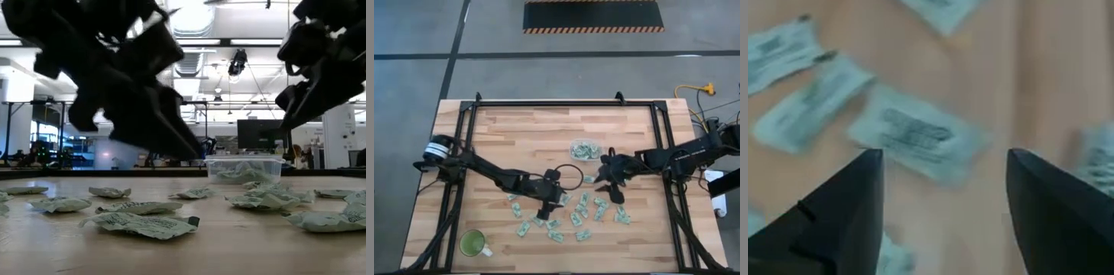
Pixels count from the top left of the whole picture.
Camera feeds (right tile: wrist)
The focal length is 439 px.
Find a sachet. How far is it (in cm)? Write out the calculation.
Position in the image: (917, 134)
Edges: (863, 108), (972, 162)
Apparent size = sqrt((972 - 863)**2 + (162 - 108)**2) = 122 px
Physical size ~ 5.5 cm
Depth = focal length * physical size / apparent size = 439 * 5.5 / 122 = 19.8 cm
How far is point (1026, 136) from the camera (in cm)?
19.2
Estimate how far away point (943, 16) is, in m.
0.22
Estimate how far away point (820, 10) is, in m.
0.24
